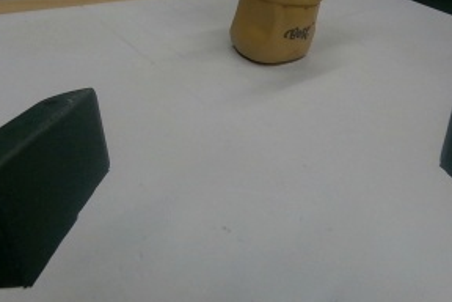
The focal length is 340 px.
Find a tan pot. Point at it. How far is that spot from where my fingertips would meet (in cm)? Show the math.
Where the fingertips would meet: at (272, 108), depth ~ 10.8 cm
Tan pot: at (272, 30), depth ~ 30.7 cm
Ahead = object depth - fingertip depth = 30.7 - 10.8 = 19.9 cm
Right of the fingertips ~ 0.8 cm
Down from the fingertips ~ -7.9 cm
Total distance = sqrt(ahead**2 + right**2 + down**2) = sqrt(19.9**2 + 0.8**2 + (-7.9)**2) = 21.4 cm
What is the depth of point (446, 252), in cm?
18.6
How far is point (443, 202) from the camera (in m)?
0.217
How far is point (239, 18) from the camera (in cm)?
31.9
